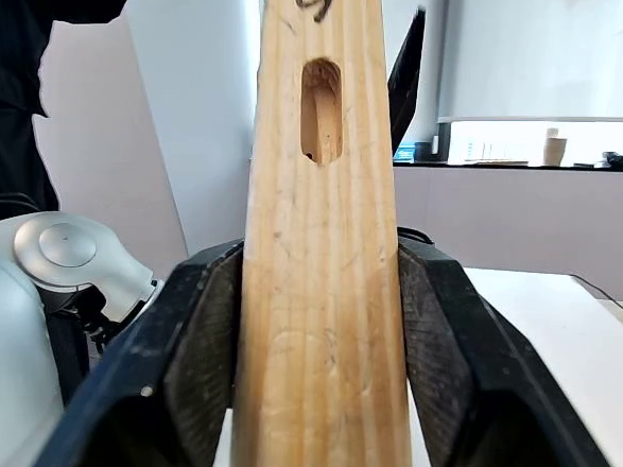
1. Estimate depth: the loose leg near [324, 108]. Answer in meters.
0.096 metres
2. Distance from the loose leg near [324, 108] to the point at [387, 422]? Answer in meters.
0.083 metres
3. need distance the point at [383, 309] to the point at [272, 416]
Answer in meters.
0.034 metres
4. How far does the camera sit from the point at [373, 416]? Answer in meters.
0.070 metres
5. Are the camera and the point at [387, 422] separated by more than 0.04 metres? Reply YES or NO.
YES
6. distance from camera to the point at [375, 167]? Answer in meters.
0.087 metres
